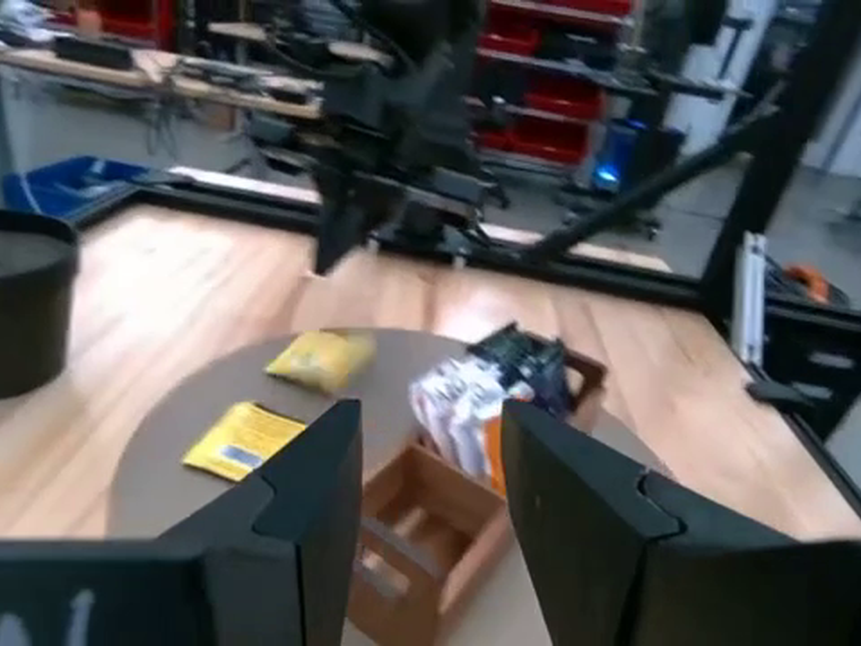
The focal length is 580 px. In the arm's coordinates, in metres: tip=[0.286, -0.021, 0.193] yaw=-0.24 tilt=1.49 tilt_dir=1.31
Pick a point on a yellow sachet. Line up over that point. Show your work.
Yellow sachet: at (323, 357)
Going straight down, the gripper lands: below the image
Offset right in the image ≈ -0.028 m
Offset up in the image ≈ 0.328 m
Image right, in the arm's axes = (cos(yaw), sin(yaw)) = (cos(-0.24), sin(-0.24)) = (0.971, -0.238)
Image up, in the arm's axes = (-sin(yaw), cos(yaw)) = (0.238, 0.971)
Move = offset right × image right + offset up × image up = -0.028 × (0.971, -0.238) + 0.328 × (0.238, 0.971) = (0.051, 0.325) m
New position = tip + move = (0.286, -0.021) + (0.051, 0.325) = (0.337, 0.304) m
Length of the move = √(0.051² + 0.325²) = 0.329 m
Already lined up (within 0.02 m)? 0.329 ≥ 0.02, so no
